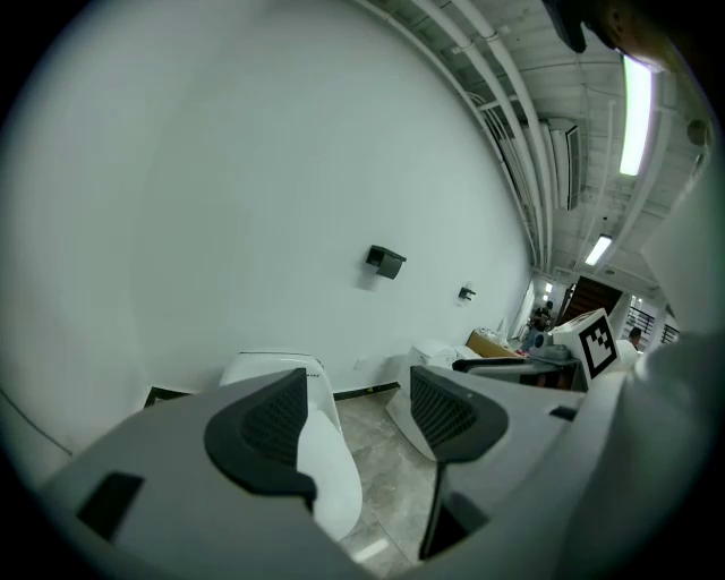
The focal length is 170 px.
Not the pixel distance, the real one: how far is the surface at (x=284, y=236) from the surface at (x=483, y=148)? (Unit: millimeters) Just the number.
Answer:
1899
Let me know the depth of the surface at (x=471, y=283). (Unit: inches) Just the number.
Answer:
63.4
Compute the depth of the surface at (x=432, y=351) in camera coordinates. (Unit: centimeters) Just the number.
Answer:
101.8
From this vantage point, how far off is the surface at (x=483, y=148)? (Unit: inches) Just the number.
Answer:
45.3
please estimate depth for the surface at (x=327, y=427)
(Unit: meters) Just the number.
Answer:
0.502
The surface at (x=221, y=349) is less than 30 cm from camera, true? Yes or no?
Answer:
No.
